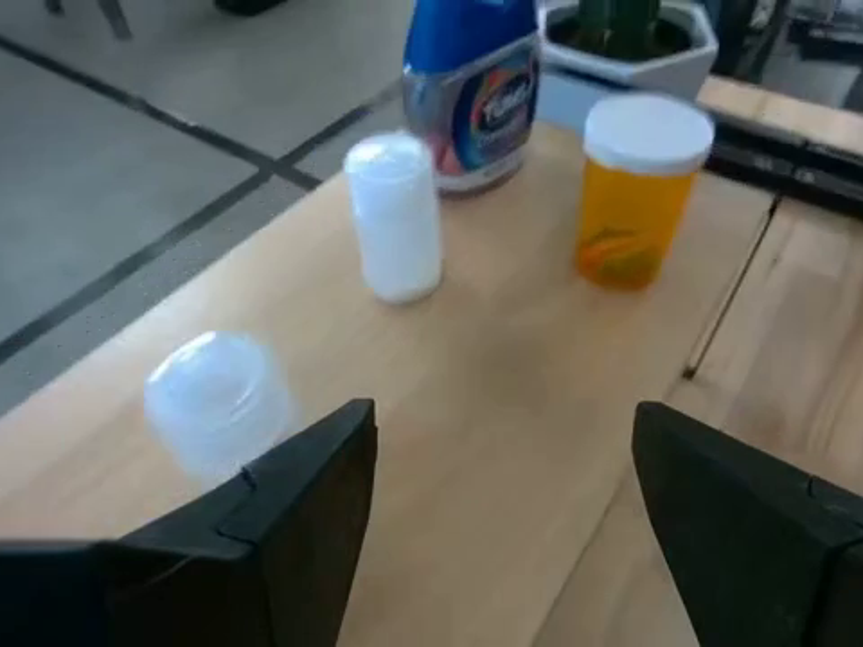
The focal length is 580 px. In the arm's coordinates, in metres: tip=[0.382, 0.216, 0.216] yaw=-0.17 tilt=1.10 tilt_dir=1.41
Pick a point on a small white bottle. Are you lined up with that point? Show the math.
Small white bottle: at (391, 159)
Where the gripper would land if lowered vertically: (506, 585)
Offset right in the picture ~ -0.037 m
Offset up in the picture ~ 0.128 m
Picture right, in the arm's axes = (cos(yaw), sin(yaw)) = (cos(-0.17), sin(-0.17)) = (0.986, -0.169)
Picture up, in the arm's axes = (-sin(yaw), cos(yaw)) = (0.169, 0.986)
Move = offset right * picture right + offset up * picture up = -0.037 * (0.986, -0.169) + 0.128 * (0.169, 0.986) = (-0.015, 0.132) m
New position = tip + move = (0.382, 0.216) + (-0.015, 0.132) = (0.367, 0.348) m
Length of the move = sqrt((-0.015)**2 + 0.132**2) = 0.133 m
Lined up (within 0.02 m)? 0.133 >= 0.02, so no
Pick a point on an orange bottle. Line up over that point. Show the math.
Orange bottle: at (649, 133)
Where the gripper would land if lowered vertically: (506, 585)
Offset right in the picture ~ 0.056 m
Offset up in the picture ~ 0.132 m
Picture right, in the arm's axes = (cos(yaw), sin(yaw)) = (cos(-0.17), sin(-0.17)) = (0.986, -0.169)
Picture up, in the arm's axes = (-sin(yaw), cos(yaw)) = (0.169, 0.986)
Move = offset right * picture right + offset up * picture up = 0.056 * (0.986, -0.169) + 0.132 * (0.169, 0.986) = (0.078, 0.121) m
New position = tip + move = (0.382, 0.216) + (0.078, 0.121) = (0.460, 0.337) m
Length of the move = sqrt(0.078**2 + 0.121**2) = 0.144 m
Lined up before moving (within 0.02 m)? 0.144 >= 0.02, so no
